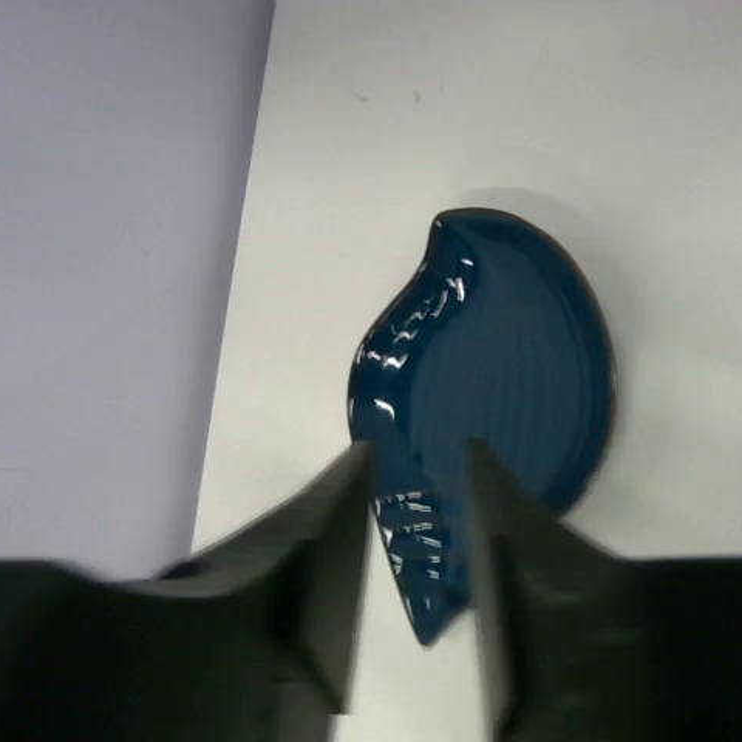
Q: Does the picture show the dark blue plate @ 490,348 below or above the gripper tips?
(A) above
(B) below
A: A
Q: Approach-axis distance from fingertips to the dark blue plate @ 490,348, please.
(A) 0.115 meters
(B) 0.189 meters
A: A
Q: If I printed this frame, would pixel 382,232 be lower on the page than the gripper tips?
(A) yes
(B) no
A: B
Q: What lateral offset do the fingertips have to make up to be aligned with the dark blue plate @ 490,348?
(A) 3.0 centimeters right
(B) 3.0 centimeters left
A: A
